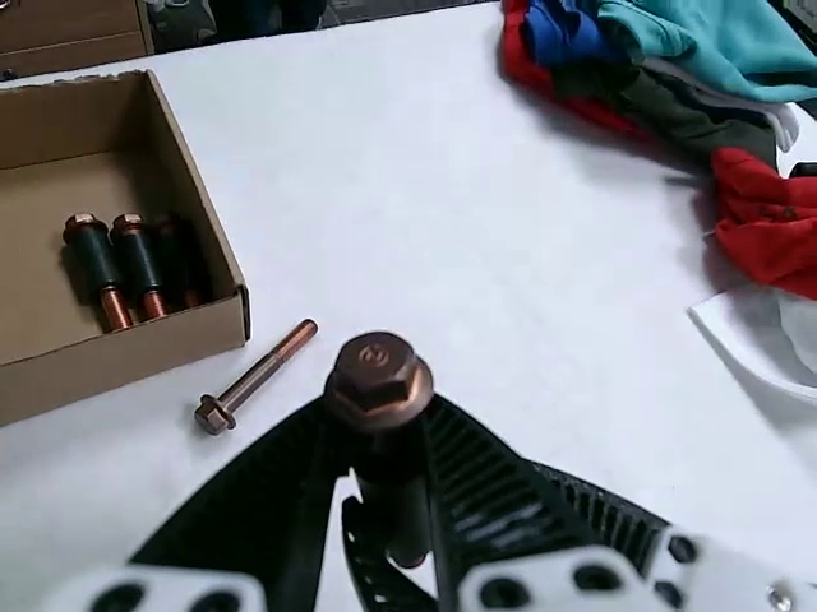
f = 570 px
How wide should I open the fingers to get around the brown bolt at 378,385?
Roughly 21 millimetres

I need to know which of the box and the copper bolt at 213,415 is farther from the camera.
The box

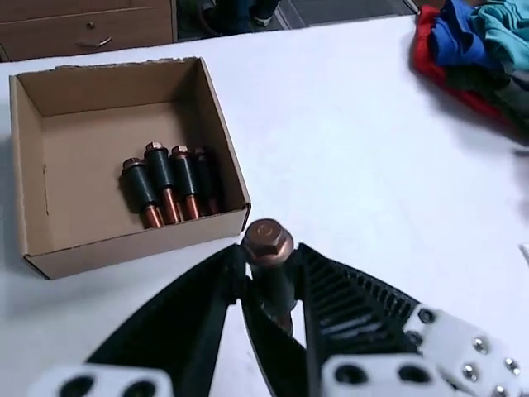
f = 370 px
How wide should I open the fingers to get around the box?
Roughly 154 millimetres

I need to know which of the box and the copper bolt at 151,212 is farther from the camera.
The box

